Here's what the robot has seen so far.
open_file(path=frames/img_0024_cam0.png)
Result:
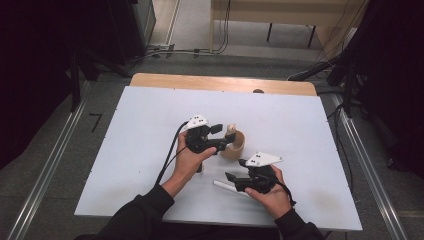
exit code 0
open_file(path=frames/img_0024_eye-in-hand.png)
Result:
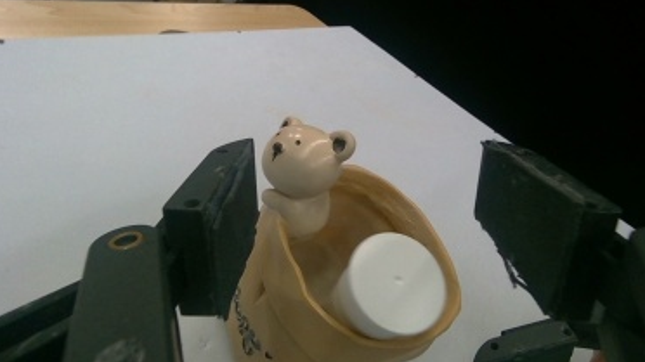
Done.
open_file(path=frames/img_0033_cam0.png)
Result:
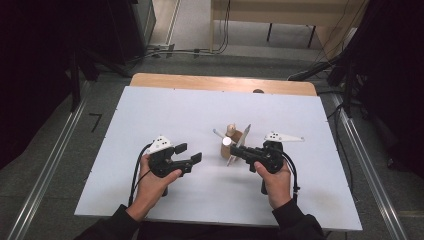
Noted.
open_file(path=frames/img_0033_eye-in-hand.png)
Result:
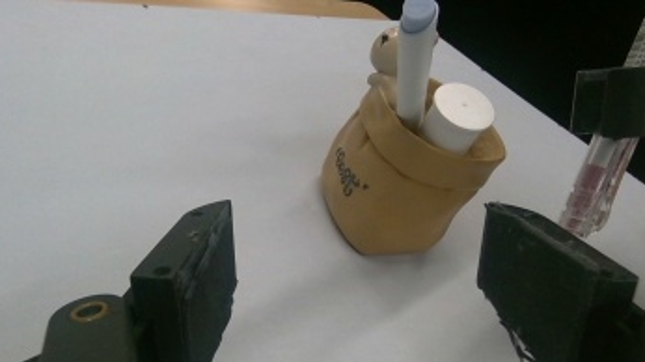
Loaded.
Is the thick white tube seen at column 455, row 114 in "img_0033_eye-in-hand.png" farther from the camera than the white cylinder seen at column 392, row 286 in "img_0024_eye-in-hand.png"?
yep
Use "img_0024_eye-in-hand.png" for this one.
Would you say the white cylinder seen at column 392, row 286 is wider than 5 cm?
nope
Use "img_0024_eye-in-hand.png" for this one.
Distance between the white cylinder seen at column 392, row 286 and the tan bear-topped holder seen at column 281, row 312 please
approx. 3.9 cm
